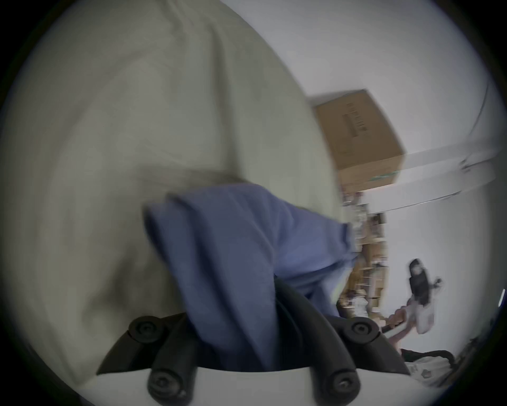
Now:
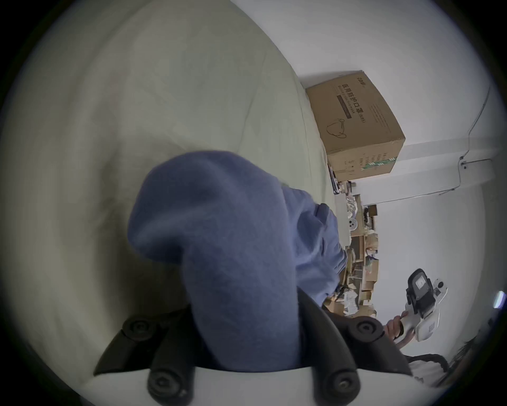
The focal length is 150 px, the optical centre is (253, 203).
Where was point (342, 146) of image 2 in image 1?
[349, 163]
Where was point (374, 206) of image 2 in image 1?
[381, 214]
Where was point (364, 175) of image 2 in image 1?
[370, 187]
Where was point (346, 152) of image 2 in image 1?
[354, 168]
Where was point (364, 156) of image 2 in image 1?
[370, 170]
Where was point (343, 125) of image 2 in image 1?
[350, 142]
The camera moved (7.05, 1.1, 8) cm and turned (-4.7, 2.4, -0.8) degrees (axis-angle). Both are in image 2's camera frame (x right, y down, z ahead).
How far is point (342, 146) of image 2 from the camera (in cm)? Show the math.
Match in image 1: (349, 163)
Lens distortion: too large to triangulate
Depth by eye ≈ 68.5 cm
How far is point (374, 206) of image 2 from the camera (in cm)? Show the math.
Match in image 1: (381, 214)
Lens distortion: too large to triangulate
Depth by eye ≈ 217.8 cm
